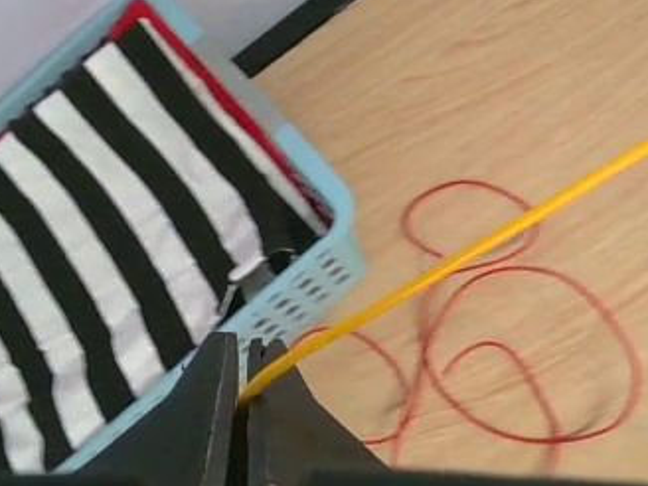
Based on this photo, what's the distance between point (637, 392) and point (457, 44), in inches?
approximately 8.5 in
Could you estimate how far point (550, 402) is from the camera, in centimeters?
approximately 38.5 cm
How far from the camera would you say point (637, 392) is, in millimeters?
approximately 376 mm
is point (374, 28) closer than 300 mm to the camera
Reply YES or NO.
NO
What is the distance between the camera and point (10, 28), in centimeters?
approximately 41.4 cm
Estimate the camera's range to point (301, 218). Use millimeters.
approximately 387 mm
